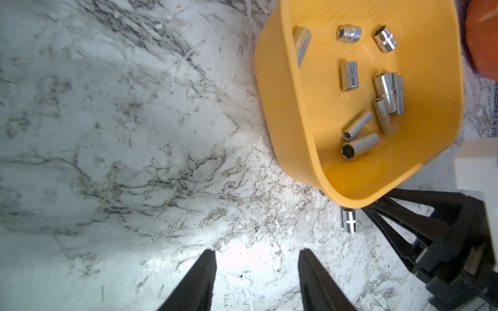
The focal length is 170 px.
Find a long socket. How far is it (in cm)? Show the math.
Pixel: (351, 131)
Edges: (344, 139), (370, 112)
Size in the image = sqrt((370 - 344)^2 + (139 - 112)^2) = 37 px
Real size ≈ 4.5 cm
Depth = focal length * real size / size in the image = 170 * 4.5 / 37 = 20.7 cm
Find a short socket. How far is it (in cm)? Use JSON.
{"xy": [348, 31], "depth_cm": 18.8}
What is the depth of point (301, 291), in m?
0.089
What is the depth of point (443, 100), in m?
0.206
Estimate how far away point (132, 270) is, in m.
0.118
